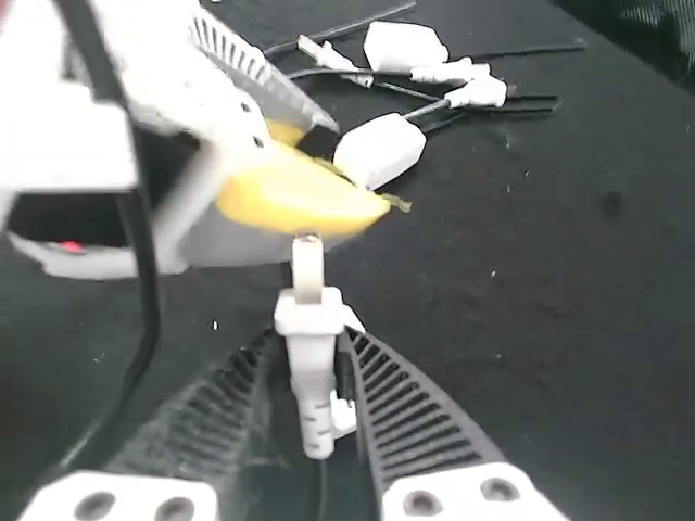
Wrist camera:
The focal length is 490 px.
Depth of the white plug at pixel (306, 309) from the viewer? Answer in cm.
10.9 centimetres

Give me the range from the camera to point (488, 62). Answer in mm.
336 millimetres

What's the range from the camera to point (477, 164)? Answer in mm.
284 millimetres

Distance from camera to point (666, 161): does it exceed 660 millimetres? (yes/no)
no

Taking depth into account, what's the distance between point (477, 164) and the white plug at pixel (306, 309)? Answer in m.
0.205 metres

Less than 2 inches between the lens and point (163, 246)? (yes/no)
no

